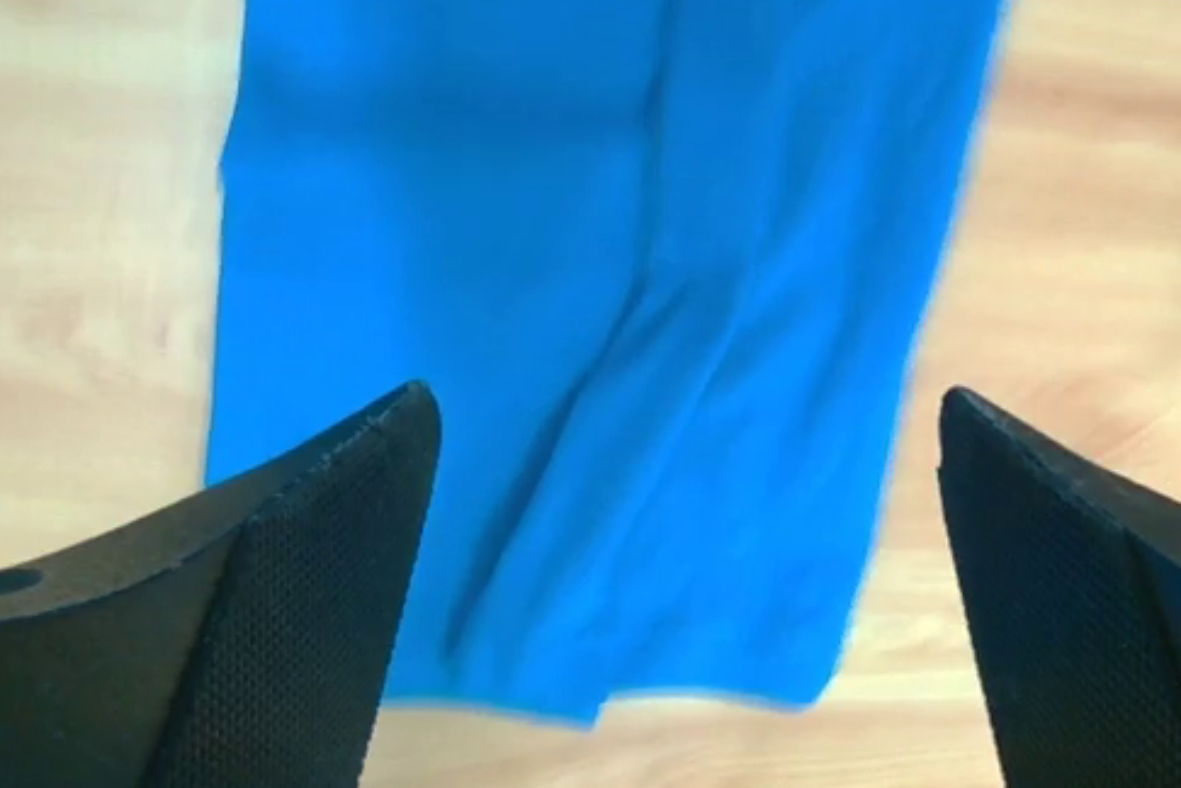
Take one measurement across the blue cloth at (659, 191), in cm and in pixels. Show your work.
Actual size ≈ 19.6 cm
Opposite edges: (225, 151), (946, 219)
Size in pixels = √((946 − 225)² + (219 − 151)²) = 724 px
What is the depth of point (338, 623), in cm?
10.7
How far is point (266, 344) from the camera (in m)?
0.25
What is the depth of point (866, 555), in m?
0.31
